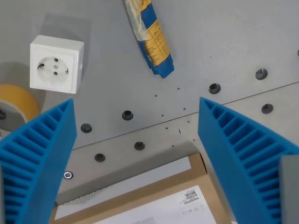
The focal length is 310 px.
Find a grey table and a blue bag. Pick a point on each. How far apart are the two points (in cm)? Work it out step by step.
Grey table: pixel (216, 23), depth: about 43.4 cm
Blue bag: pixel (147, 29), depth: about 40.4 cm
Gap in the image plane: about 9.9 cm
Depth gap = 43.4 - 40.4 = 3.0 cm
Distance = sqrt(gap in the image plane^2 + depth gap^2) = sqrt(9.9^2 + 3.0^2) = 10.3 cm
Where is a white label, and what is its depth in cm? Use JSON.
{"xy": [175, 201], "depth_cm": 48.4}
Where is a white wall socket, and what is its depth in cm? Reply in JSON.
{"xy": [55, 63], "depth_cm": 41.9}
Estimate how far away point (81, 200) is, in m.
0.549
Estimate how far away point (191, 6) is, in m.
0.424
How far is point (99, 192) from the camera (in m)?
0.545
